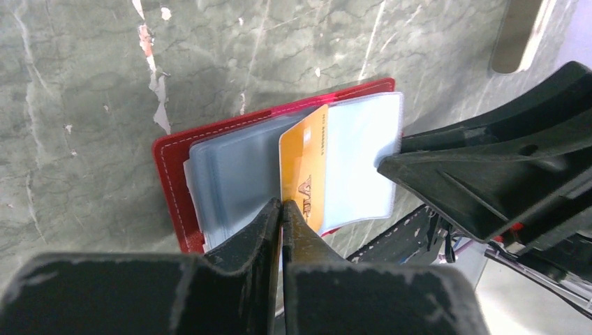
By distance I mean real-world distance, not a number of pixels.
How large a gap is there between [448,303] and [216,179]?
11.4cm

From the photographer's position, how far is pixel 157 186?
0.129 meters

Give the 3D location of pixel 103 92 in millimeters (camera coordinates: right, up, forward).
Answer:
(-67, 27, 104)

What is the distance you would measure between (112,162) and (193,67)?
1.90 inches

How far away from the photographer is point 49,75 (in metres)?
0.093

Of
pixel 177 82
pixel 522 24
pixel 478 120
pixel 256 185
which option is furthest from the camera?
pixel 522 24

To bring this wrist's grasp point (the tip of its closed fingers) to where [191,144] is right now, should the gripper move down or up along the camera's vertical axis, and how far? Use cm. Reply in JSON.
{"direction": "up", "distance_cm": 2.8}

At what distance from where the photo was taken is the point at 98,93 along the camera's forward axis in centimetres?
10.3

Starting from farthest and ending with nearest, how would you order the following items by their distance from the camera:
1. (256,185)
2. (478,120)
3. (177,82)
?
(478,120) > (256,185) > (177,82)

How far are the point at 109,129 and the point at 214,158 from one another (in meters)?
0.040

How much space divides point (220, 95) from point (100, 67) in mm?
46

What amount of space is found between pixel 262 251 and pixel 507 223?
164 millimetres

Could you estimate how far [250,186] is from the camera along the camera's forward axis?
14.6 cm

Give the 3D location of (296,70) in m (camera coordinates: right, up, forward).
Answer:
(0.001, 0.050, 0.154)

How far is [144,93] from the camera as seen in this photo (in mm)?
113

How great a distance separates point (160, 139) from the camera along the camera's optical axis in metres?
0.121

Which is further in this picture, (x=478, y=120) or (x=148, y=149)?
(x=478, y=120)

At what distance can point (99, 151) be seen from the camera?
0.110 m

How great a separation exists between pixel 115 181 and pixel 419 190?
0.175 metres

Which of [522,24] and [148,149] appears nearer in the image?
[148,149]

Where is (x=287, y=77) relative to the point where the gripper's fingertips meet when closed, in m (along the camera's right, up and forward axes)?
(0.002, 0.064, 0.003)

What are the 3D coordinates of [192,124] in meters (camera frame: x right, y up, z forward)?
(-0.044, 0.019, 0.129)

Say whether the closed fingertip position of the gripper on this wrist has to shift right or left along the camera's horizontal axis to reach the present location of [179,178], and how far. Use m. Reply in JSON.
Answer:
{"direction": "left", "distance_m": 0.045}

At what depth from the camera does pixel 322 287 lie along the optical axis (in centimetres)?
3.2

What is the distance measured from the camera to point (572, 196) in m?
0.157

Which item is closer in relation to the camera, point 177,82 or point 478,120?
point 177,82

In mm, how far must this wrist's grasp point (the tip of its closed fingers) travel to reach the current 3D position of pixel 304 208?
24
